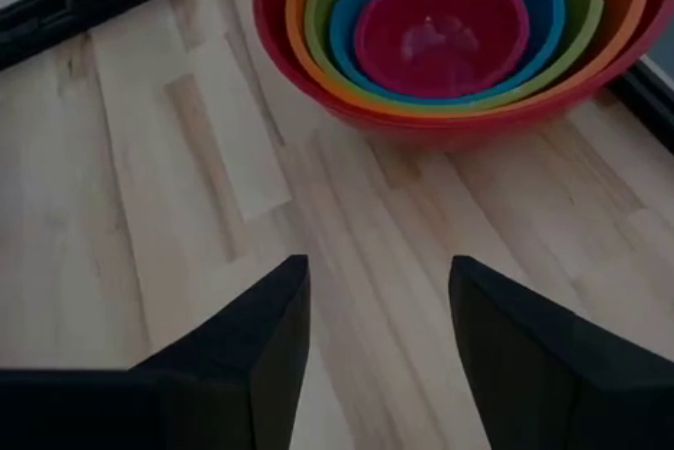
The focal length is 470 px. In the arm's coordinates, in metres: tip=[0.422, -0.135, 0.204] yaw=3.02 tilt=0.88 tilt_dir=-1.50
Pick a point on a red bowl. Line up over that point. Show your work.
Red bowl: at (441, 32)
Spot straight below the gripper: (429, 380)
Offset right in the picture: about 0.035 m
Offset up in the picture: about 0.240 m
Picture right, in the arm's axes = (cos(yaw), sin(yaw)) = (cos(3.02), sin(3.02)) = (-0.993, 0.121)
Picture up, in the arm's axes = (-sin(yaw), cos(yaw)) = (-0.121, -0.993)
Move = offset right * picture right + offset up * picture up = 0.035 * (-0.993, 0.121) + 0.240 * (-0.121, -0.993) = (-0.064, -0.234) m
New position = tip + move = (0.422, -0.135) + (-0.064, -0.234) = (0.358, -0.369) m
Distance to move = sqrt((-0.064)^2 + (-0.234)^2) = 0.243 m
Lined up to begin with (within 0.02 m)? 0.243 >= 0.02, so no
